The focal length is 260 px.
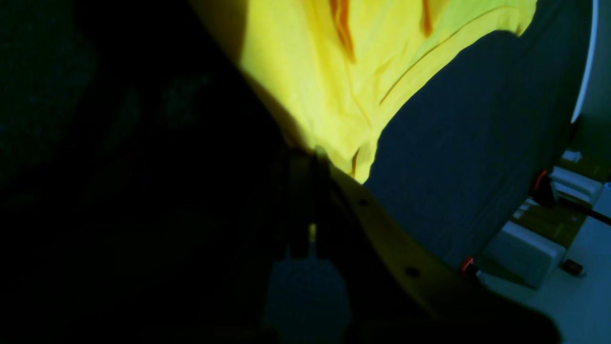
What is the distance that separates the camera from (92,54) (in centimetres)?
8.0

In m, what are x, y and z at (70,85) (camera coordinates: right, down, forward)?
(-0.073, -0.027, 0.081)

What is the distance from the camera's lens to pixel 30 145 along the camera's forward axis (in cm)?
8.1

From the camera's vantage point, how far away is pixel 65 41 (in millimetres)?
75

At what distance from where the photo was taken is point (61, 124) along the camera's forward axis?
84mm

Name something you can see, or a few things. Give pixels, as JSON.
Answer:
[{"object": "yellow cloth", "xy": [334, 81]}]

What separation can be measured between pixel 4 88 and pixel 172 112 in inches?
1.77

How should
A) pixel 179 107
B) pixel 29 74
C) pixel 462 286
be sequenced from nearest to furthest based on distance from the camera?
1. pixel 462 286
2. pixel 29 74
3. pixel 179 107

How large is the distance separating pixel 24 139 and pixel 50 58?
0.027 meters

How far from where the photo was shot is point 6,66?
2.77 inches

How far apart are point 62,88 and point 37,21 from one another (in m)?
0.018

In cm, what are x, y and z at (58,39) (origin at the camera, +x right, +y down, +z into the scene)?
(-7.2, -3.8, 7.4)

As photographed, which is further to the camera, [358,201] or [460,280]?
[358,201]

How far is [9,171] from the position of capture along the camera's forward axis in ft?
0.264

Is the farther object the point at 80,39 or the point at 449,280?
the point at 80,39

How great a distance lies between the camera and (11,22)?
6.7cm

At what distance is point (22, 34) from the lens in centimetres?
6.9

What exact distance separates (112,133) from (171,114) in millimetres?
21
